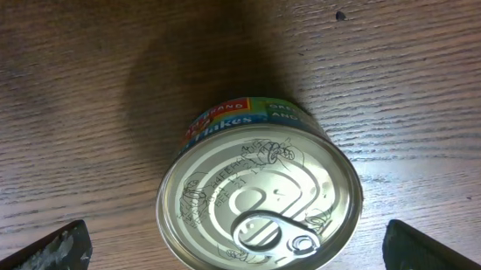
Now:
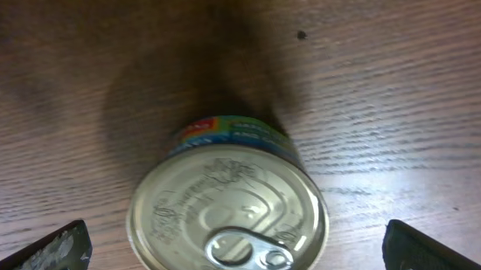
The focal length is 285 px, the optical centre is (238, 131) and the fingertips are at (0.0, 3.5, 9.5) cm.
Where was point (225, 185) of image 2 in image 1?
[260, 167]
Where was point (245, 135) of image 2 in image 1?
[284, 116]
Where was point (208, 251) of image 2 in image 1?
[235, 235]
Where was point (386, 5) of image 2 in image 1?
out of view
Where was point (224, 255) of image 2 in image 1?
[251, 240]
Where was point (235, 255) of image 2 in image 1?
[262, 240]
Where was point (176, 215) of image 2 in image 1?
[206, 198]
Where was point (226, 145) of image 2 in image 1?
[268, 125]
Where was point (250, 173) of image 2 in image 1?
[288, 155]
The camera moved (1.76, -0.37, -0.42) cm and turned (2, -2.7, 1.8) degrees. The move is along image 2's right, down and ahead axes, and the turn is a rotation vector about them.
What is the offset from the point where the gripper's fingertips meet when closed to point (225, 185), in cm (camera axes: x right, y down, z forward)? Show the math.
In image 1: (260, 167)
Lens distortion: small
With the camera's turn undone = (260, 167) rotated by (-2, 2.7, -1.8) degrees = (275, 176)
Parallax in x = 275 - 225 = 50 px
Pixels from centre = 275 - 238 = 37 px
Depth = (focal length * move right - pixels from centre * move ahead) / parallax = (285 * 1.76 - 37 * (-0.42)) / 50 = (501.6 - (-15.54)) / 50 = 517.14 / 50 = 10.3 cm
Right of the camera = (x - centre x) * depth / focal length = (225 - 238) * 10.3 / 285 = -0.5 cm
Down from the camera = (y - centre y) * depth / focal length = (185 - 131) * 10.3 / 285 = 2.0 cm
Offset = (right, down, depth) - fingertips = (-0.5, 2.0, 10.3) - (0.0, 3.5, 9.5) = (-0.5, -1.5, 0.8) cm
Between the fingers? maybe
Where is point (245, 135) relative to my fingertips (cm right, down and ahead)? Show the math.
In image 1: (284, 116)
Lens distortion: small
With the camera's turn undone = (284, 116) rotated by (-2, 2.7, -1.8) degrees = (297, 124)
Parallax in x = 297 - 245 = 52 px
Pixels from centre = 297 - 238 = 59 px
Depth = (focal length * move right - pixels from centre * move ahead) / parallax = (285 * 1.76 - 59 * (-0.42)) / 52 = (501.6 - (-24.78)) / 52 = 526.38 / 52 = 10.1 cm
Right of the camera = (x - centre x) * depth / focal length = (245 - 238) * 10.1 / 285 = 0.2 cm
Down from the camera = (y - centre y) * depth / focal length = (135 - 131) * 10.1 / 285 = 0.1 cm
Offset = (right, down, depth) - fingertips = (0.2, 0.1, 10.1) - (0.0, 3.5, 9.5) = (0.2, -3.4, 0.6) cm
Between the fingers? no
